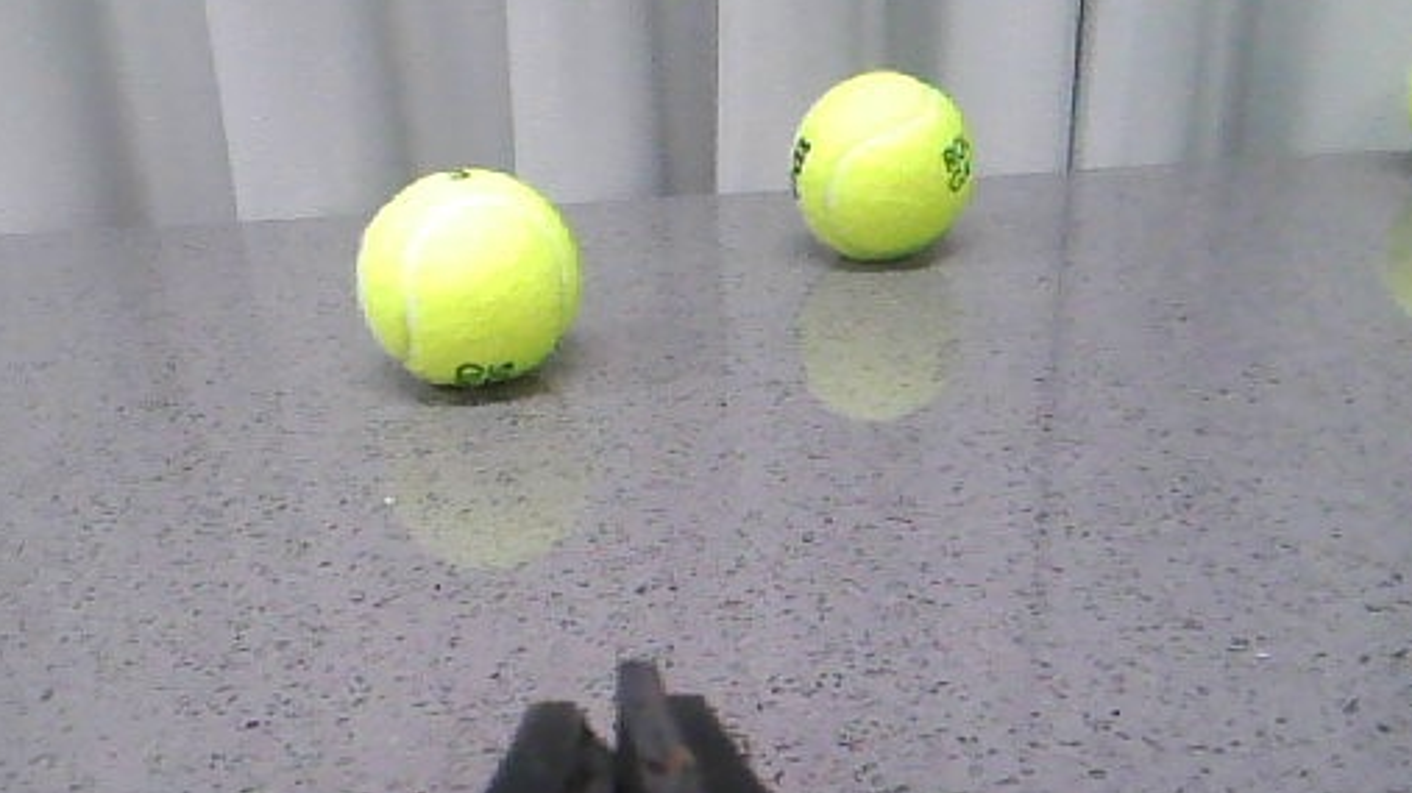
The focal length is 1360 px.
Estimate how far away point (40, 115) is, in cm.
66.6
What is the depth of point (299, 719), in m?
0.280
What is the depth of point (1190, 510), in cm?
33.2
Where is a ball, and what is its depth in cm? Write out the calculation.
Pixel: (469, 274)
Edge pixels: (357, 276), (577, 276)
Span in the image = 577 − 357 = 220 px
Real span ≈ 7.0 cm
Distance from the camera = focal length × real span ÷ span in the image = 1360 × 7.0 ÷ 220 = 43.3 cm
